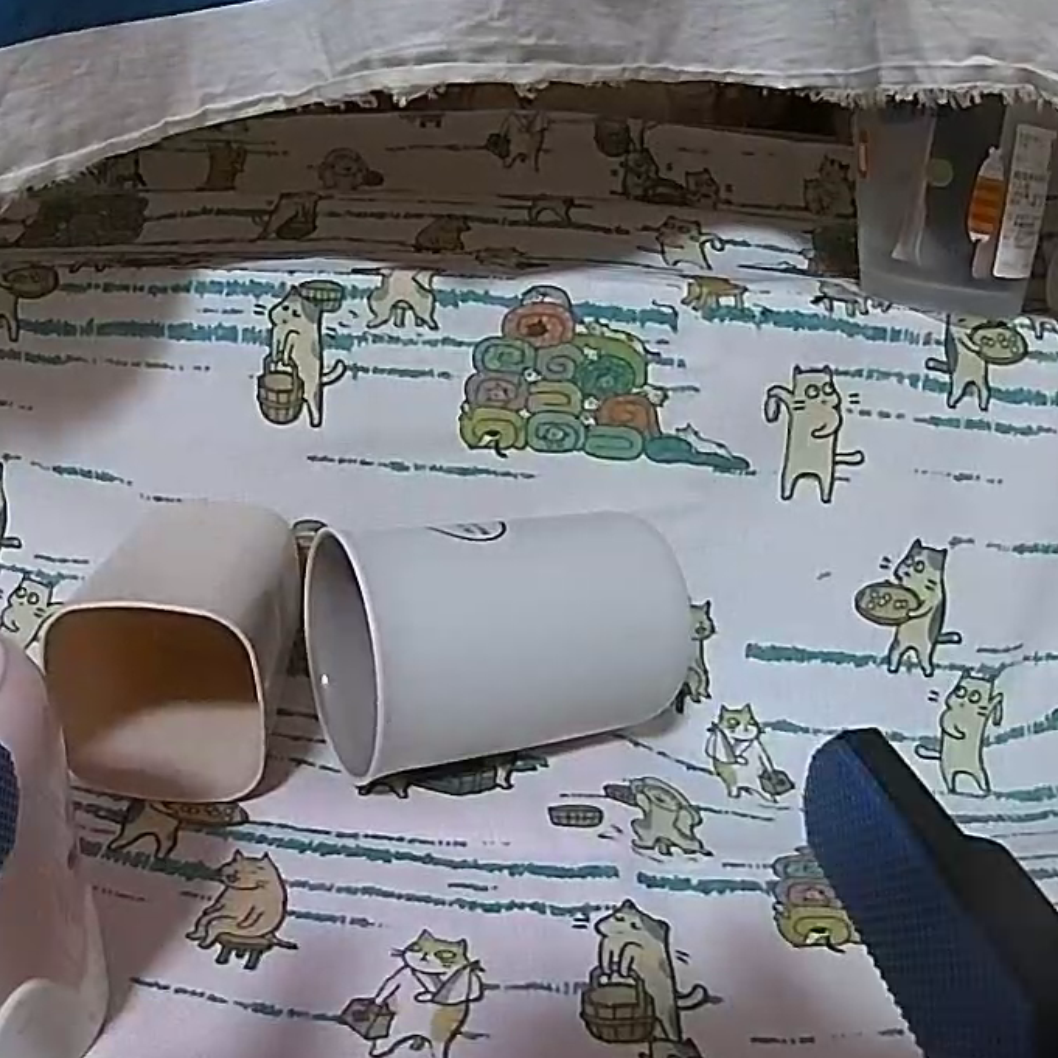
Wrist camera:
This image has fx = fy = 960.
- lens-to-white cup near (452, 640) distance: 0.27m
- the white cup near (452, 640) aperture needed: 0.07m
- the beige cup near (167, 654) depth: 0.32m
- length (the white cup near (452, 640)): 0.13m
